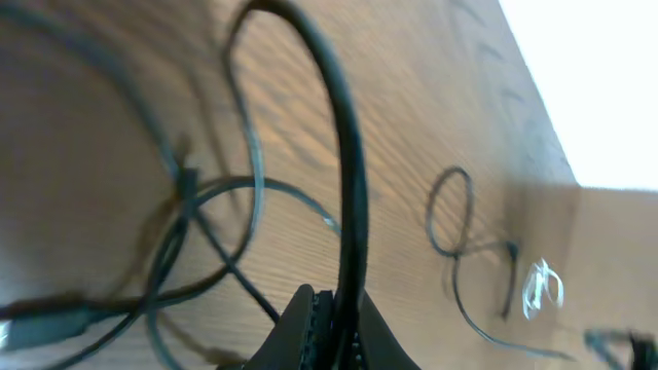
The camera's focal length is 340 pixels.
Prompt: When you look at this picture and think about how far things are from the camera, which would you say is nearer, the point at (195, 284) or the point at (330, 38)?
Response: It's the point at (195, 284).

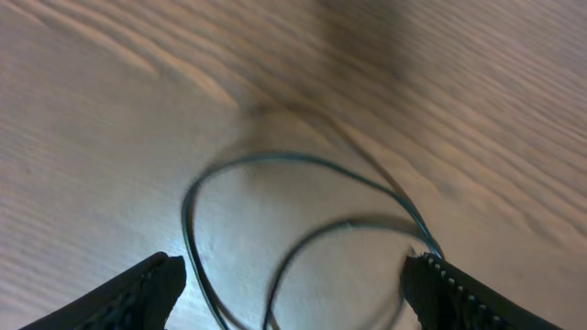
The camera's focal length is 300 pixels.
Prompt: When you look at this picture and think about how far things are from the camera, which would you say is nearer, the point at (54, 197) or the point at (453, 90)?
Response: It's the point at (54, 197).

